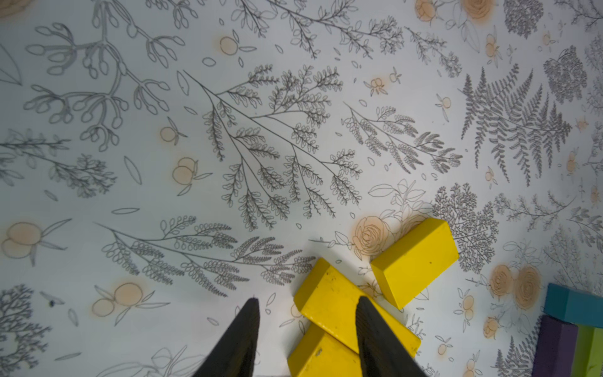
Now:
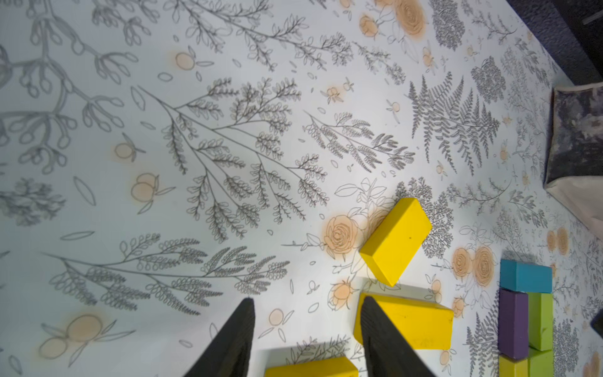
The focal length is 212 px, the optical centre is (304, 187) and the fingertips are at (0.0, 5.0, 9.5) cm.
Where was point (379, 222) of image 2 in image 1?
[412, 228]
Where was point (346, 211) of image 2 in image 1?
[378, 212]
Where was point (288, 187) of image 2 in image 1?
[320, 182]
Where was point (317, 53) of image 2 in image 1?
[365, 39]
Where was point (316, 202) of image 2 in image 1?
[348, 200]
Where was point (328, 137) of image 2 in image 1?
[367, 133]
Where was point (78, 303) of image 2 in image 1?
[124, 271]
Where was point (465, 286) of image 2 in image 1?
[502, 306]
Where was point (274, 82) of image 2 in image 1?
[316, 70]
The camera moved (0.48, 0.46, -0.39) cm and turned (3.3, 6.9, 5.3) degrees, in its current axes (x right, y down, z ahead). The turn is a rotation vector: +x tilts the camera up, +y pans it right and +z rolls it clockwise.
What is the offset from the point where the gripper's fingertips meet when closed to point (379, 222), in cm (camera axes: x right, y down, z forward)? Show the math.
In image 1: (412, 228)
Lens distortion: small
Corrected for the turn = (412, 228) rotated by (-3.3, -6.9, -5.3) degrees = (386, 230)
Shift in y = 230 - 222 = 8 px, too small to triangulate
Depth ≈ 17.0 cm
Right of the camera ≈ 6.0 cm
Down from the camera ≈ 2.6 cm
From the fingertips = (right, down, depth) - fingertips = (6.0, 2.6, 17.0) - (0.0, 5.0, 9.5) = (6.0, -2.4, 7.5) cm
Between the fingers? no
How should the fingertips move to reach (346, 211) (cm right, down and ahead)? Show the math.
In image 1: (378, 212)
Lens distortion: small
Corrected for the turn = (378, 212) rotated by (-3.3, -6.9, -5.3) degrees = (353, 218)
Shift in x = 353 - 346 = 7 px, too small to triangulate
Depth ≈ 15.7 cm
Right of the camera = (x - centre x) · depth / focal length = (346 - 304) · 15.7 / 212 = 3.1 cm
Down from the camera = (y - centre y) · depth / focal length = (211 - 187) · 15.7 / 212 = 1.8 cm
From the fingertips = (right, down, depth) - fingertips = (3.1, 1.8, 15.7) - (0.0, 5.0, 9.5) = (3.1, -3.2, 6.2) cm
Between the fingers? no
